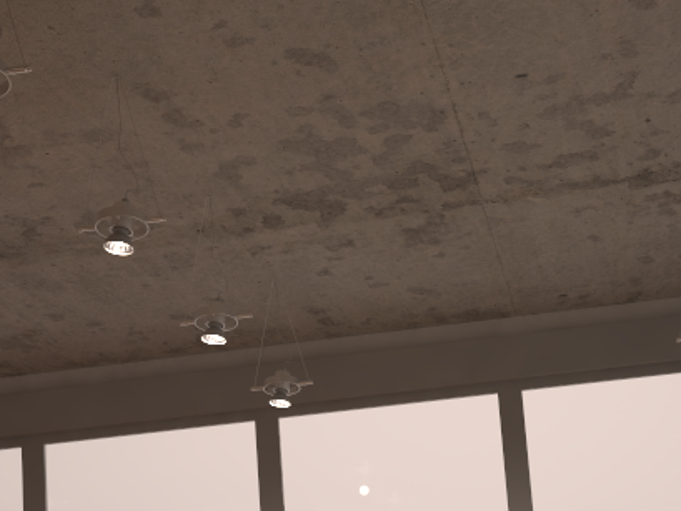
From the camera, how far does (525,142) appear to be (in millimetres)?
4474

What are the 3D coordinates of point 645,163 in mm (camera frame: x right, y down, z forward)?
(958, -286, 4671)

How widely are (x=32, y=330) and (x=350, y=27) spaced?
256 centimetres

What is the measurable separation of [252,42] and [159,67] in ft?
0.87

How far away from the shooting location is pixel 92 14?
145 inches

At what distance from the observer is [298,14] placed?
372 cm

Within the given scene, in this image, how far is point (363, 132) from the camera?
4353 millimetres

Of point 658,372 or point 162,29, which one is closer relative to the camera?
point 162,29

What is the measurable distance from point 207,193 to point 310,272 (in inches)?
32.1

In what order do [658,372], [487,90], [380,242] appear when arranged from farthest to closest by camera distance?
[658,372]
[380,242]
[487,90]

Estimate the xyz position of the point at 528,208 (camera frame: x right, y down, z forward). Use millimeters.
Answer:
(630, -153, 4970)

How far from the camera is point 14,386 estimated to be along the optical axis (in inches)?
253

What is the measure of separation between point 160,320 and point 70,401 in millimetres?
723

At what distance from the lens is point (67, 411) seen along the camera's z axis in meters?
6.28

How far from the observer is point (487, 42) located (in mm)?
3894

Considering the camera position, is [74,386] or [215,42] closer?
[215,42]

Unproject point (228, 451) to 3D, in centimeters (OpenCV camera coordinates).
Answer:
(-47, 81, 612)

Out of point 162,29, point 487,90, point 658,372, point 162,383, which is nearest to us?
point 162,29

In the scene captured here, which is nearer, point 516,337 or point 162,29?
point 162,29

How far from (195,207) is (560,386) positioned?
1.88m

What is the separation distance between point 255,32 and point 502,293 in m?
2.26

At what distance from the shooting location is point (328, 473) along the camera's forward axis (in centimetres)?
600

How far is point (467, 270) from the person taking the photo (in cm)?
550
